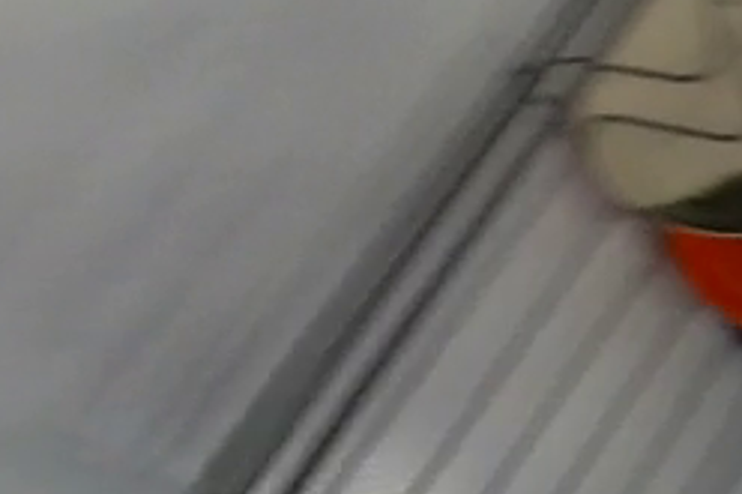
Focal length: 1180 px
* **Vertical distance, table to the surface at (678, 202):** 0.04m
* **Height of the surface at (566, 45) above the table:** 0.00m
